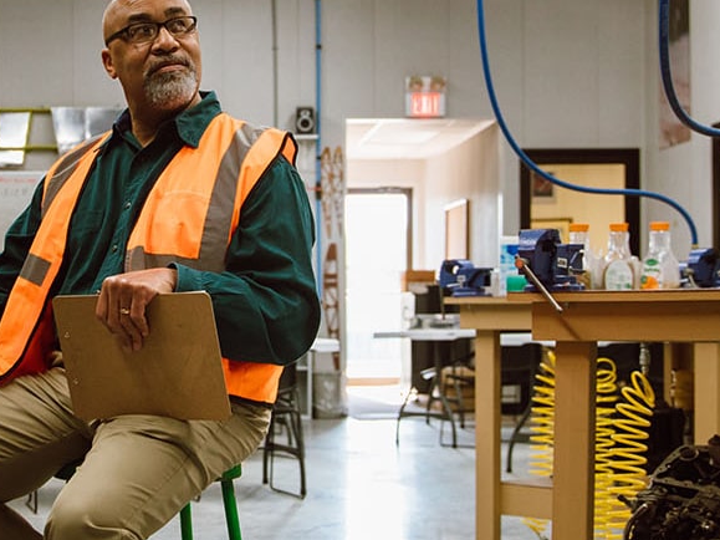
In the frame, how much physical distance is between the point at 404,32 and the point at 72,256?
7863mm

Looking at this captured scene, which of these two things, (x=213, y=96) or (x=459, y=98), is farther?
(x=459, y=98)

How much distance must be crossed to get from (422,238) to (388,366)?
135 centimetres

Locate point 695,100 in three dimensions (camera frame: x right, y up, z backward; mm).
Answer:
(2143, 1105, -9604)

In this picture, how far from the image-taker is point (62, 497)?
177 centimetres

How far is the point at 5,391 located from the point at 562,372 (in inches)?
40.2

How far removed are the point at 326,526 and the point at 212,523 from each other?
0.39 meters

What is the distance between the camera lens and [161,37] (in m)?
2.21

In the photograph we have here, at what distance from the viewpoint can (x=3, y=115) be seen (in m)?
9.34

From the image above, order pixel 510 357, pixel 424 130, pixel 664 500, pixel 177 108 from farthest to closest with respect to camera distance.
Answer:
pixel 424 130 > pixel 510 357 > pixel 664 500 > pixel 177 108

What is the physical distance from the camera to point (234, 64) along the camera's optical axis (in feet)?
31.4

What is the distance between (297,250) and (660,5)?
59 cm

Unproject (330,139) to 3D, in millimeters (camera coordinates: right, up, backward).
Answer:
(-218, 893, -9748)

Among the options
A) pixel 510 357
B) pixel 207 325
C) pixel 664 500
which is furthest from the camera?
pixel 510 357

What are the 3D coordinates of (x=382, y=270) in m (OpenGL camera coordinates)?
(0.20, -0.01, -14.58)

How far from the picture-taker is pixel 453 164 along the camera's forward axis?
1293cm

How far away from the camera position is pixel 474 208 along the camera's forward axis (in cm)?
1151

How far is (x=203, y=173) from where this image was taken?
210cm

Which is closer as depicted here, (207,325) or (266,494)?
(207,325)

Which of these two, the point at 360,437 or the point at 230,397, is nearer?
the point at 230,397

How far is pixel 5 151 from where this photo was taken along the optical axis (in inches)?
366

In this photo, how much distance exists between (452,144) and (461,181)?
0.57 m

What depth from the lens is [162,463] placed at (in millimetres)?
1871
